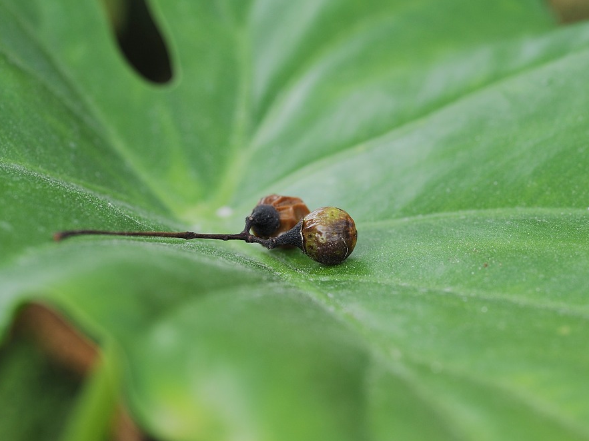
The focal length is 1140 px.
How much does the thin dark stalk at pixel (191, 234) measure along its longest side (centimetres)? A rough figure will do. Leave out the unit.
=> 3
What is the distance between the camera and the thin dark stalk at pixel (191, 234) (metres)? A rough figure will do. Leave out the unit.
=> 0.16
